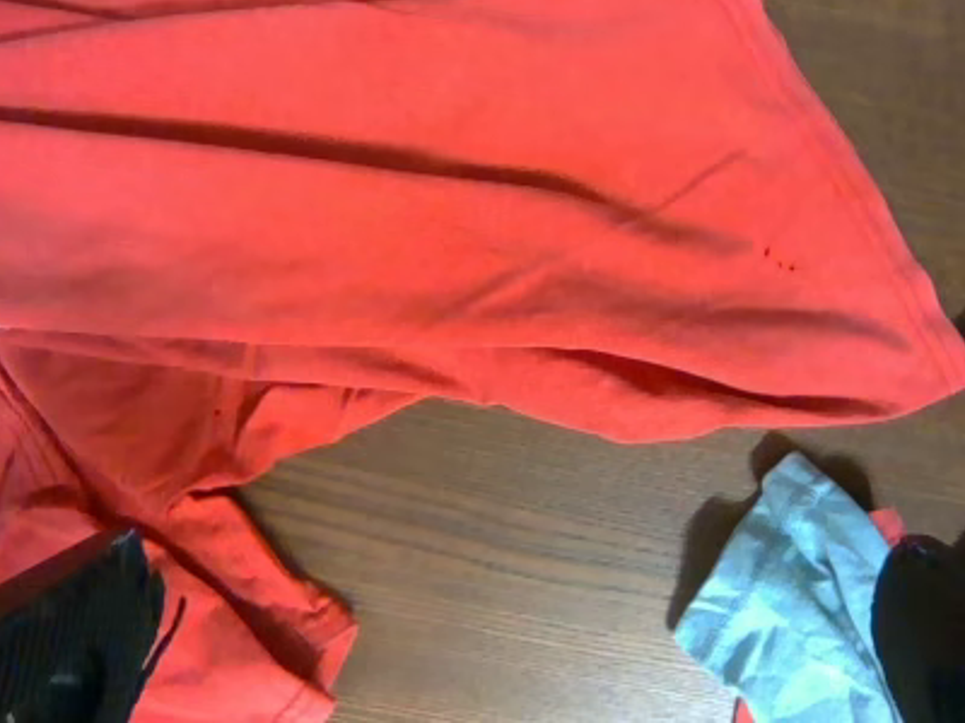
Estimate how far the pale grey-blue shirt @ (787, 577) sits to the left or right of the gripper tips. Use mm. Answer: right: 112 mm
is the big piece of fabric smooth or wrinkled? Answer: it's wrinkled, with long creases running across it.
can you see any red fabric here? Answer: yes, there's red fabric across much of the view.
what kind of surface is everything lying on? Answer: it's all lying on a brown surface with a wood grain.
